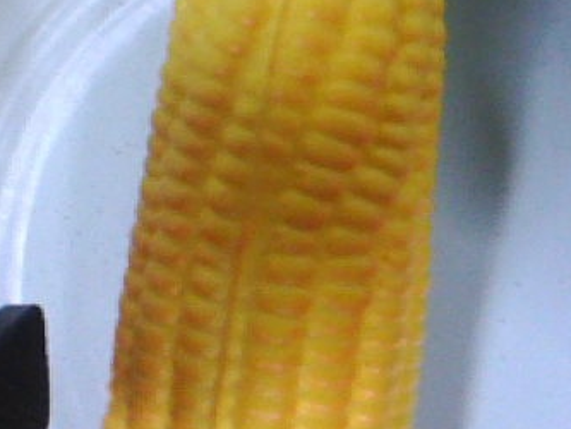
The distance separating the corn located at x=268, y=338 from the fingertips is 0.011 m.
